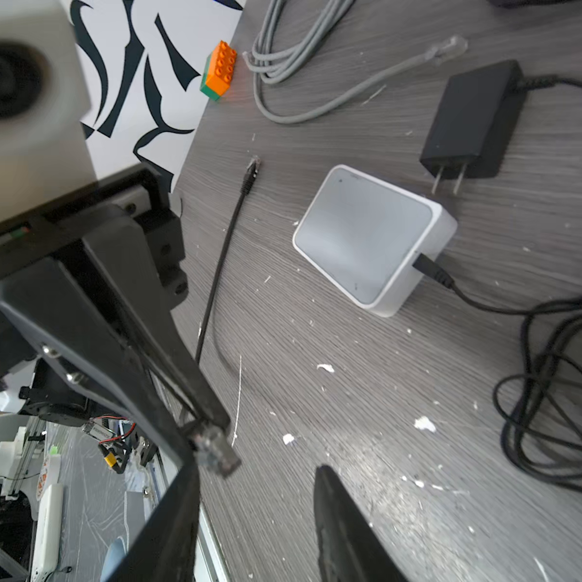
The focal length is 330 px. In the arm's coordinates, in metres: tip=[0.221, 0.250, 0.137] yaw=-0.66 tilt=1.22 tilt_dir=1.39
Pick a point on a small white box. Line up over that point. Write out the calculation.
Small white box: pixel (368, 227)
Spot straight below the gripper: (447, 483)
Offset right in the picture ≈ 0.002 m
Offset up in the picture ≈ 0.138 m
Picture right, in the arm's axes = (cos(yaw), sin(yaw)) = (cos(-0.66), sin(-0.66)) = (0.790, -0.613)
Picture up, in the arm's axes = (-sin(yaw), cos(yaw)) = (0.613, 0.790)
Move = offset right * picture right + offset up * picture up = 0.002 * (0.790, -0.613) + 0.138 * (0.613, 0.790) = (0.086, 0.108) m
New position = tip + move = (0.221, 0.250) + (0.086, 0.108) = (0.307, 0.358) m
Distance to move = sqrt(0.086^2 + 0.108^2) = 0.138 m
Lined up before the move (within 0.02 m)? 0.138 >= 0.02, so no
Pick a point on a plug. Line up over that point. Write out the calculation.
Plug: pixel (481, 100)
Spot straight below the gripper: (447, 483)
Offset right in the picture ≈ 0.080 m
Offset up in the picture ≈ 0.166 m
Picture right, in the arm's axes = (cos(yaw), sin(yaw)) = (cos(-0.66), sin(-0.66)) = (0.790, -0.613)
Picture up, in the arm's axes = (-sin(yaw), cos(yaw)) = (0.613, 0.790)
Move = offset right * picture right + offset up * picture up = 0.080 * (0.790, -0.613) + 0.166 * (0.613, 0.790) = (0.165, 0.082) m
New position = tip + move = (0.221, 0.250) + (0.165, 0.082) = (0.386, 0.332) m
Distance to move = sqrt(0.165^2 + 0.082^2) = 0.184 m
Lined up before the move (within 0.02 m)? 0.184 >= 0.02, so no
